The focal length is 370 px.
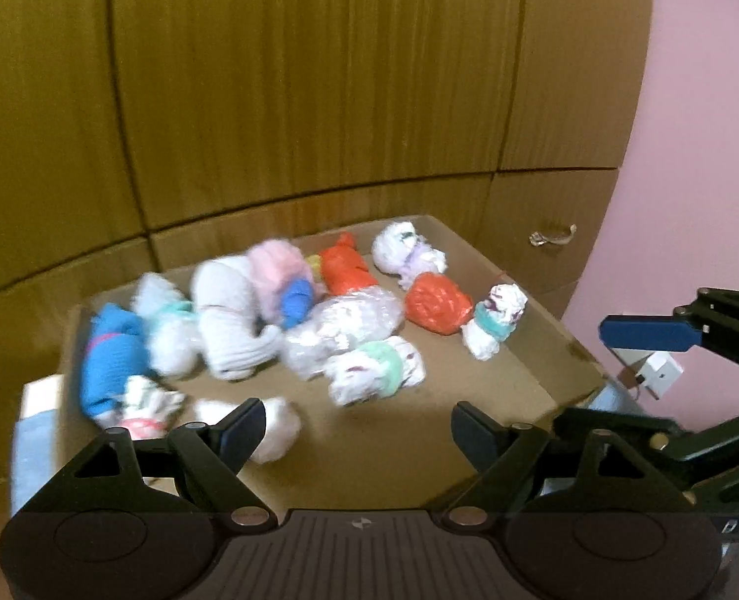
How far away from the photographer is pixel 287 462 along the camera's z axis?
19.9 cm

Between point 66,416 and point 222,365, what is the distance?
112mm

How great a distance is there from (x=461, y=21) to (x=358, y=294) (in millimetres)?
253

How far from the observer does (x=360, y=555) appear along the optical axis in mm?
47

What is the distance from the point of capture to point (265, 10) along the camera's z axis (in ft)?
0.594

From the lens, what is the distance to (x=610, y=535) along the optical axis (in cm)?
4.3

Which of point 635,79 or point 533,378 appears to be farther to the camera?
point 635,79

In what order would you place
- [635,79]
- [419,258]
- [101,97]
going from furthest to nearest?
[635,79] → [419,258] → [101,97]

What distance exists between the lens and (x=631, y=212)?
1.693 ft

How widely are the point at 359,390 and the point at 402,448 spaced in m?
0.046

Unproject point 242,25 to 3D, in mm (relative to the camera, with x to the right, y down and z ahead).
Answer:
(-83, -184, 182)

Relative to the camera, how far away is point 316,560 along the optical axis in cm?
4.5

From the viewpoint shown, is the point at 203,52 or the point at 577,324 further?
the point at 577,324

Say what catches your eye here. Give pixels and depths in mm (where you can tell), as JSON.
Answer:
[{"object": "pink wall", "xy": [698, 160]}, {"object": "shallow cardboard box", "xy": [525, 378], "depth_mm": 255}, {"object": "white socket", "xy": [659, 375], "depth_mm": 489}]

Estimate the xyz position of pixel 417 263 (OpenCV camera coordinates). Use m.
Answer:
(0.041, -0.031, 0.310)

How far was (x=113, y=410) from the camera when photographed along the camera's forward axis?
7.25 inches

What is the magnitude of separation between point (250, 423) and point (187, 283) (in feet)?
0.651

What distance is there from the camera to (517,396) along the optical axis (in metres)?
0.243
